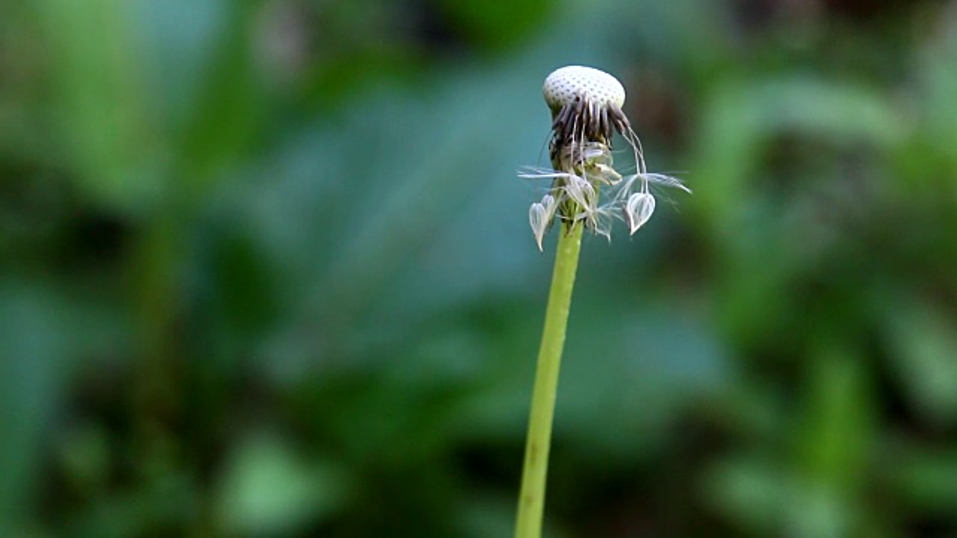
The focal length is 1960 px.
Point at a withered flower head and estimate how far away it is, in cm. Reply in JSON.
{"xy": [591, 157], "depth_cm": 24.5}
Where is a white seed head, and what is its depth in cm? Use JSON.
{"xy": [582, 85], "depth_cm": 23.8}
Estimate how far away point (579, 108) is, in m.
0.24
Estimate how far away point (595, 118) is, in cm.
24.2
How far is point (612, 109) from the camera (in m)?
0.24
